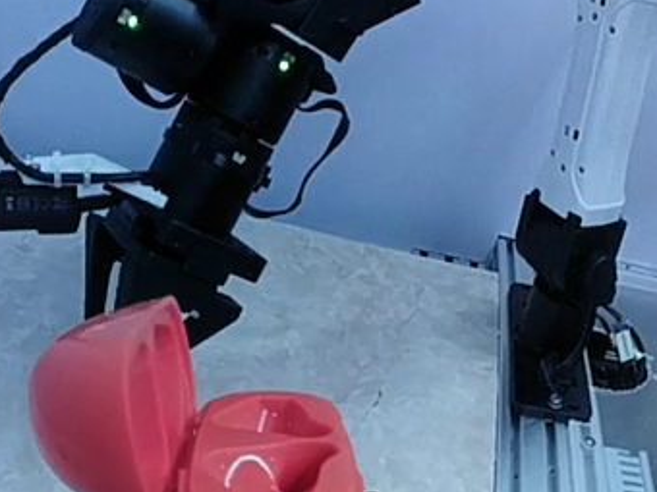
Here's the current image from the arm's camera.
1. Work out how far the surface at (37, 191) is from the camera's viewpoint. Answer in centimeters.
30.5 centimeters
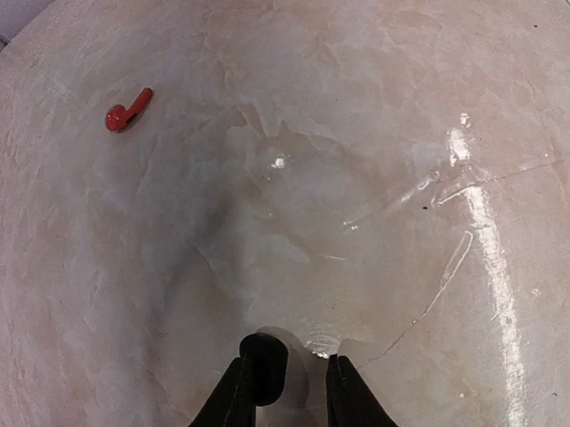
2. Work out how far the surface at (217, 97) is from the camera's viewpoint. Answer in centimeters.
14.8 centimeters
